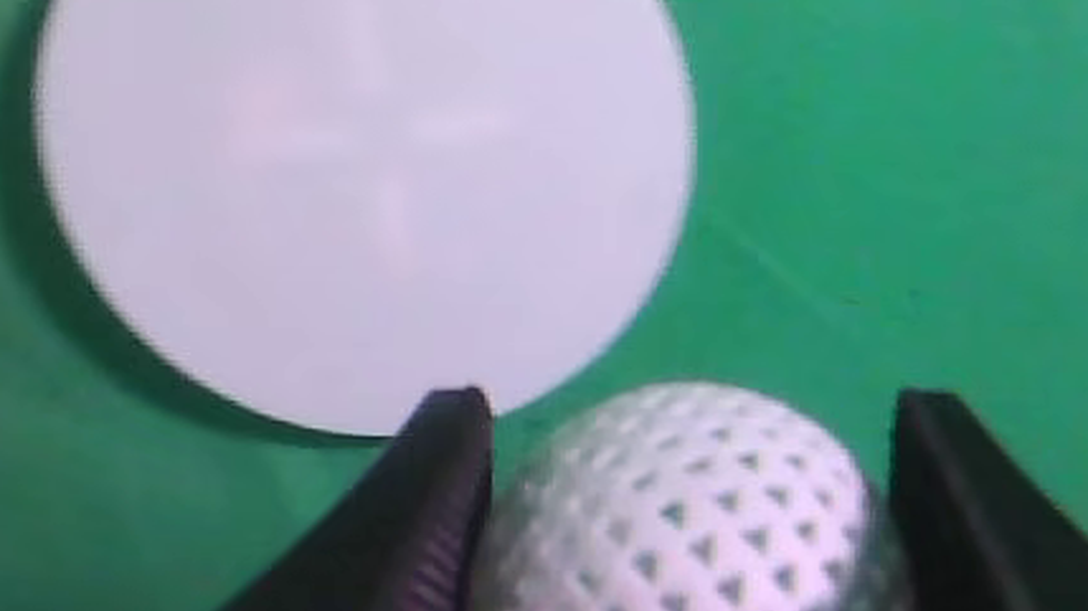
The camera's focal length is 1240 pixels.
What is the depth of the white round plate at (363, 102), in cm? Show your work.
Actual size ≈ 12.2 cm
Edges: (48, 180), (680, 54)
Size in the image = √((680 − 48)² + (180 − 54)²) = 644 px
Depth = focal length × actual size ÷ size in the image = 1240 × 12.2 ÷ 644 = 23.5 cm
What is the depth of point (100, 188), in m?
0.24
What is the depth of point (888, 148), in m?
0.24
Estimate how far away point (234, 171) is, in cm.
23.9
